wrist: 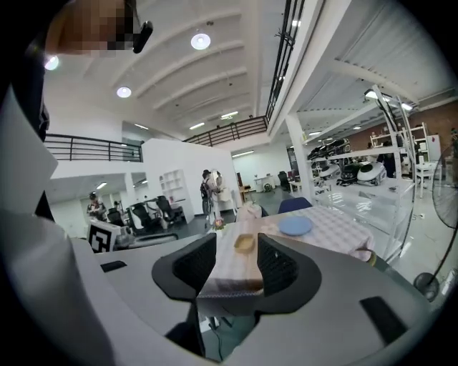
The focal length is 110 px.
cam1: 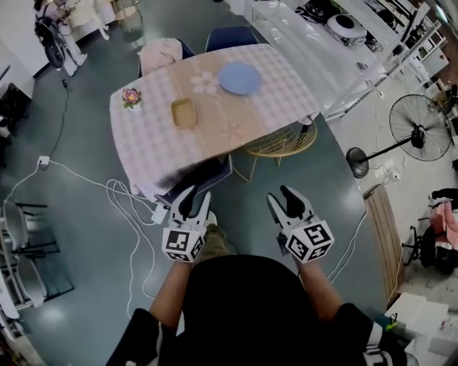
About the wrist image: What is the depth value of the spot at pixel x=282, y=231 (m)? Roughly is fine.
About 0.7 m

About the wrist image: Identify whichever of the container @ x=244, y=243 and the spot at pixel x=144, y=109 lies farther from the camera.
The spot at pixel x=144, y=109

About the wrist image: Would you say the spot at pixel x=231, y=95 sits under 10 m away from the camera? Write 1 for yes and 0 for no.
1

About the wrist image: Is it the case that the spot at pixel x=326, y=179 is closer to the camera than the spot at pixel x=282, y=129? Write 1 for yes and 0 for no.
1

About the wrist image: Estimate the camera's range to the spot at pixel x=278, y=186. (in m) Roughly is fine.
About 5.7 m

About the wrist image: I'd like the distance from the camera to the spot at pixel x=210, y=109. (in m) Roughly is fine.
About 6.3 m

